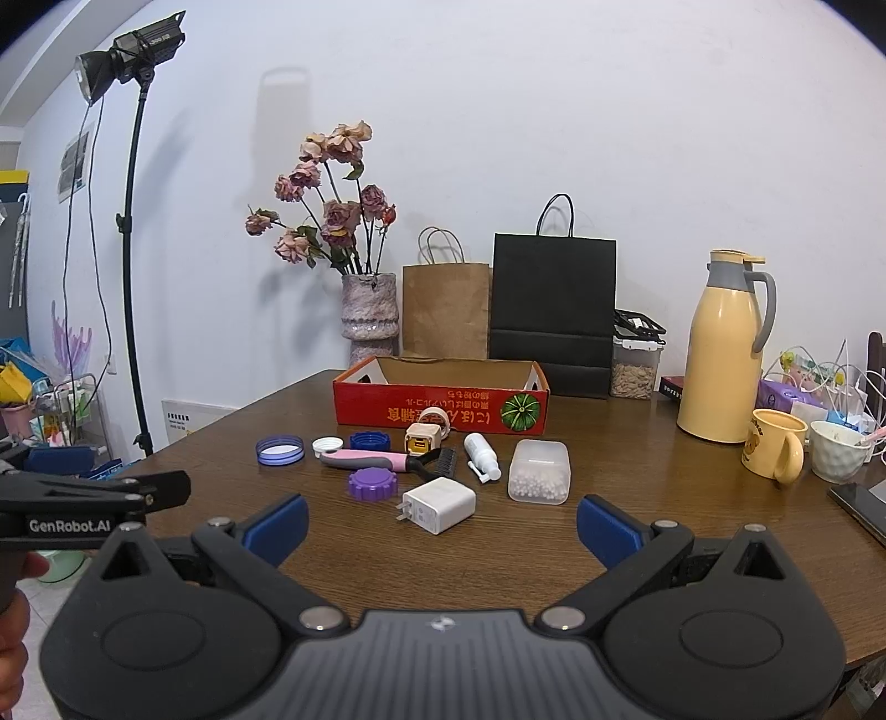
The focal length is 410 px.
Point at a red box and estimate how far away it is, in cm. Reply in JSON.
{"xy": [484, 396], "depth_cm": 60.0}
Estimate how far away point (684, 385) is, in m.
0.635
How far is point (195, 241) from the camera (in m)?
1.081
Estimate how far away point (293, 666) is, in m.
0.043
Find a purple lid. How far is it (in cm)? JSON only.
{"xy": [370, 483], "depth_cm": 42.8}
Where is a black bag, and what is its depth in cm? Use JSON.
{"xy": [552, 310], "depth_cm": 80.3}
